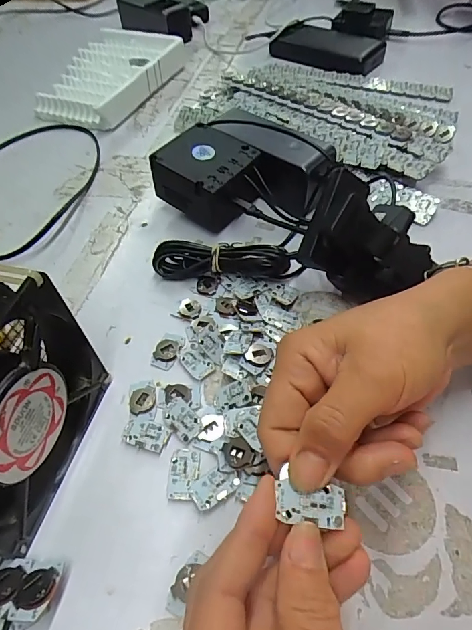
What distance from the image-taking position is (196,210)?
14.80 inches

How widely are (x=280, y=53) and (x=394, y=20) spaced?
0.175 metres

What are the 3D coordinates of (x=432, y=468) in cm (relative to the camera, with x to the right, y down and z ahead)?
(12.0, 9.4, 25.0)

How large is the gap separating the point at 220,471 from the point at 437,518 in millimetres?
127

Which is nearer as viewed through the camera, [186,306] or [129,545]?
[129,545]

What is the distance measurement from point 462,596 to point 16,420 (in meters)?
0.247

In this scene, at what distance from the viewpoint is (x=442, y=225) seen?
1.246ft

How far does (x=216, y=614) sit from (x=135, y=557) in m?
0.107

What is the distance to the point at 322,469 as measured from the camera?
0.173m

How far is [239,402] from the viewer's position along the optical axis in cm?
26.9

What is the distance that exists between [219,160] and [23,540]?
1.026 ft

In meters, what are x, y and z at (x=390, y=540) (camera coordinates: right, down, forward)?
(0.086, 0.126, 0.228)

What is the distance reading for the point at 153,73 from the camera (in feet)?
1.818

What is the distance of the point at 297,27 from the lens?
616 millimetres

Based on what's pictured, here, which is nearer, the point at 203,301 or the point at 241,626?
the point at 241,626

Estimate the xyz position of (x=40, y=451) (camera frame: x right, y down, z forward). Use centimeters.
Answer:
(-11.0, 7.6, 23.0)

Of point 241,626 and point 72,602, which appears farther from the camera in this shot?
point 72,602

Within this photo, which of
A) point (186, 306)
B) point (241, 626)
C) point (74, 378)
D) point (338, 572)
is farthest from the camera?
point (186, 306)

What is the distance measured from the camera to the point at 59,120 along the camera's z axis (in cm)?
53.7

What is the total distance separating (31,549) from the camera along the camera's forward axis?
0.762 feet

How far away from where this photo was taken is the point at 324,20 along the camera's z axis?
620 mm

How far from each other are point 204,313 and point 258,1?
0.775 meters

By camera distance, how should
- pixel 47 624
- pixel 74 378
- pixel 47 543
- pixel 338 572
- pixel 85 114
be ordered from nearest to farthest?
pixel 338 572 < pixel 47 624 < pixel 47 543 < pixel 74 378 < pixel 85 114
